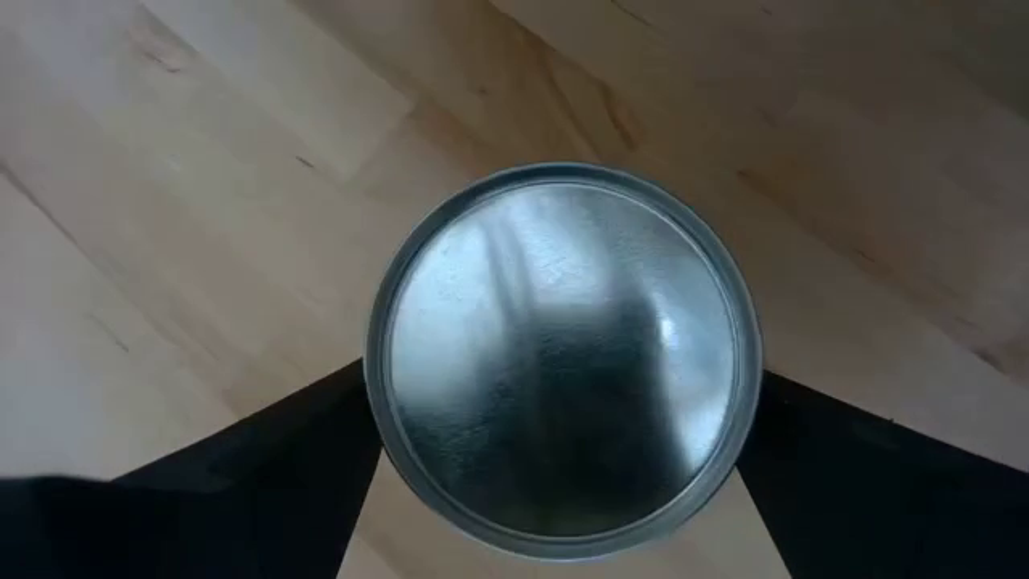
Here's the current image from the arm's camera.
[request] Tell me if the corn can at pixel <563, 354> would slide into a 3 cm opening without touching the sides. (Y/N)
[reply] N
